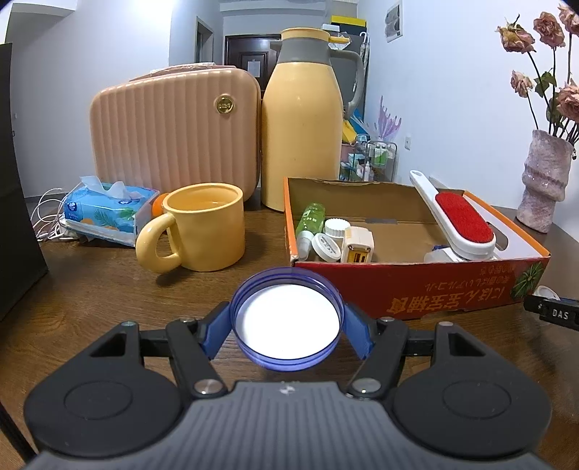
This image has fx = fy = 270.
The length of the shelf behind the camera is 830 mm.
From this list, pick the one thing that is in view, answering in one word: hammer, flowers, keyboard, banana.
Flowers
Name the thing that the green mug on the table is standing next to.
The mug is yellow, not green; it's beside the tissue pack.
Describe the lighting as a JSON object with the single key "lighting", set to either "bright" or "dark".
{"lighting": "bright"}
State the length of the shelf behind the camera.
The shelf behind the camera is 830 mm long.
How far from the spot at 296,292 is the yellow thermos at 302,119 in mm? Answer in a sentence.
The distance separating the yellow thermos at 302,119 and the spot at 296,292 is roughly 311 millimeters.
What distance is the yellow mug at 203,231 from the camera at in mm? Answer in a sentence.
The z-distance from the camera to the yellow mug at 203,231 is 275 millimeters.
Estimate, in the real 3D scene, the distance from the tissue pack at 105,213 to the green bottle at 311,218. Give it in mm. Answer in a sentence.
distance from the tissue pack at 105,213 to the green bottle at 311,218 is roughly 285 millimeters
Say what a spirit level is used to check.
Whether a surface is level or plumb
